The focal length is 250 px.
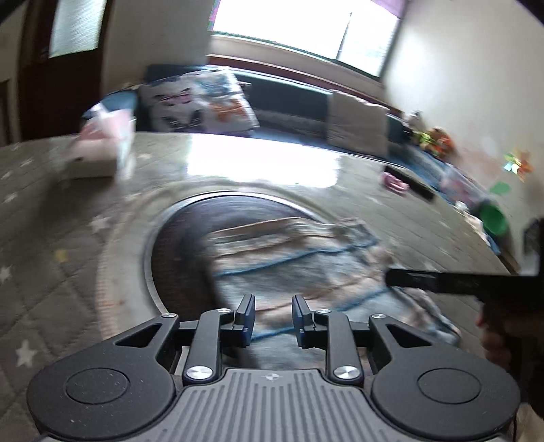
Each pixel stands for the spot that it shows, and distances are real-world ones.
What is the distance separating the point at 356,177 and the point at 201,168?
32.1 centimetres

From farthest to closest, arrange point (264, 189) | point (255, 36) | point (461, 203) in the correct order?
point (255, 36) > point (461, 203) > point (264, 189)

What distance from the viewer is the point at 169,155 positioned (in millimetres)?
385

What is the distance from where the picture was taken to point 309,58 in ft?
6.956

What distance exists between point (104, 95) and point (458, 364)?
83.80 inches

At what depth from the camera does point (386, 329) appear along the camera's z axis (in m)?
0.083

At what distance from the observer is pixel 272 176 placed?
0.409 meters

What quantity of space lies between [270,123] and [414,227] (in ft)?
5.291

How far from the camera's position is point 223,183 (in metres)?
0.356

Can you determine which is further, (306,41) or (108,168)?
(306,41)

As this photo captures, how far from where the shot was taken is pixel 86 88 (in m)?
1.263

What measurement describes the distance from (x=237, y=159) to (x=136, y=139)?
20.8cm

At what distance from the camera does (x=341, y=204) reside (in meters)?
0.398

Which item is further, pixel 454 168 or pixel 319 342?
pixel 454 168

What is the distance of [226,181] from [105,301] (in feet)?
0.798

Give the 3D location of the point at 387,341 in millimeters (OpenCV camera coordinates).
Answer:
(38, 34, 73)

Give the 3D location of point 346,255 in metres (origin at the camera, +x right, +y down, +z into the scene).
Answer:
(0.077, 0.017, 0.262)

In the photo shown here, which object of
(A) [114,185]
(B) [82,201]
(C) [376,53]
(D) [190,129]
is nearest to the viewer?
(B) [82,201]

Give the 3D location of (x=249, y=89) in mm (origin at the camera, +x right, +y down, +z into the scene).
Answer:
(-172, -1059, 1572)

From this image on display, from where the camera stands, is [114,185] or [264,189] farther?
[264,189]

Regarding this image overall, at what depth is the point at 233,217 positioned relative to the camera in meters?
0.305

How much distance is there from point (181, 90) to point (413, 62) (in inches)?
98.44

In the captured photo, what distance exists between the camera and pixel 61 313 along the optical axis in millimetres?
149
